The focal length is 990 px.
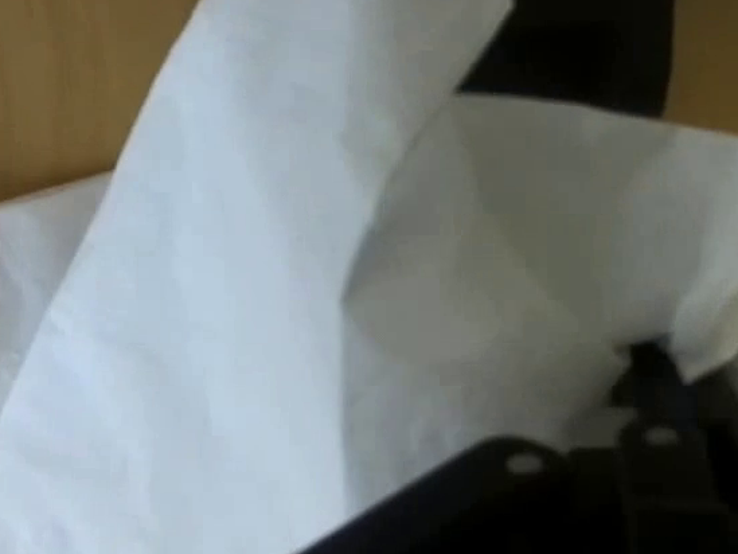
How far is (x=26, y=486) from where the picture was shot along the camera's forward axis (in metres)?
0.236

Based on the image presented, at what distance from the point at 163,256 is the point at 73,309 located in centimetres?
3.2

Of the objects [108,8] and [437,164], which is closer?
[437,164]

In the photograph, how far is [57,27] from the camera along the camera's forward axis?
219 mm

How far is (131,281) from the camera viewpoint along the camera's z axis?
0.208m

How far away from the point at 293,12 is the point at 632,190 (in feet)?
0.200

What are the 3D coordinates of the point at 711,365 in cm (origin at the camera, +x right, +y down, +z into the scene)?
(5.2, 1.3, 14.5)

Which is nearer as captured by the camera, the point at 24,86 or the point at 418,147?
the point at 418,147

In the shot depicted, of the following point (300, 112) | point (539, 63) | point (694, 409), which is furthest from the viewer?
point (539, 63)

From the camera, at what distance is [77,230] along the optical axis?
22.5 centimetres

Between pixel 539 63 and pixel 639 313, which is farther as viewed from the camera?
pixel 539 63

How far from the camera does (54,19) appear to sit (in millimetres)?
218

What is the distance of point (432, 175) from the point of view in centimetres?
15.2

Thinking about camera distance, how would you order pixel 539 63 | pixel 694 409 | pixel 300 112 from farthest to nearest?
1. pixel 539 63
2. pixel 300 112
3. pixel 694 409

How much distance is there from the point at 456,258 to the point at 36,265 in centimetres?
11.3

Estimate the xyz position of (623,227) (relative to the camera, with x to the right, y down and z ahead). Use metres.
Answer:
(0.040, -0.008, 0.152)

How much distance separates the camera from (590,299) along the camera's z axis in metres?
0.155

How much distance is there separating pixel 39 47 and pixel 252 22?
7.4cm

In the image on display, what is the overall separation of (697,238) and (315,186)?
0.198ft

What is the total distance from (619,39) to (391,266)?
0.070 metres

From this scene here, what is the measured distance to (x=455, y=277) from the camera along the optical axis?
6.04 inches

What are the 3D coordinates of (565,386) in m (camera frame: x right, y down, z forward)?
(0.031, 0.018, 0.155)

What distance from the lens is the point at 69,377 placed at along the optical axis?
0.738 feet
